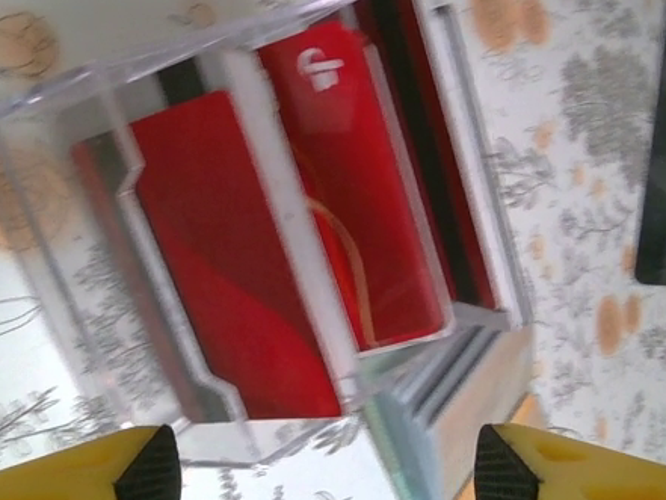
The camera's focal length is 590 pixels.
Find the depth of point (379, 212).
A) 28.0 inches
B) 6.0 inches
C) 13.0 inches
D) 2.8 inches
B
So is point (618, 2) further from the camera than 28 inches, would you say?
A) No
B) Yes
A
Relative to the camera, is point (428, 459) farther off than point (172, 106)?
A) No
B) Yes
B
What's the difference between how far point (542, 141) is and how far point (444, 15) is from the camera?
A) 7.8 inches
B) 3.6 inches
A
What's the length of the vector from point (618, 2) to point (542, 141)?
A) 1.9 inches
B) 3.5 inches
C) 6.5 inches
C
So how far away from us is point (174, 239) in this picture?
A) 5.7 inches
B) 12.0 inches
A
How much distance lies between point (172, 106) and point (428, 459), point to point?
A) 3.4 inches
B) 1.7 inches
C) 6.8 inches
C
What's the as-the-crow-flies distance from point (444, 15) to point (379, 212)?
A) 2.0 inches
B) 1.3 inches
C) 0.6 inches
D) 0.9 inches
A
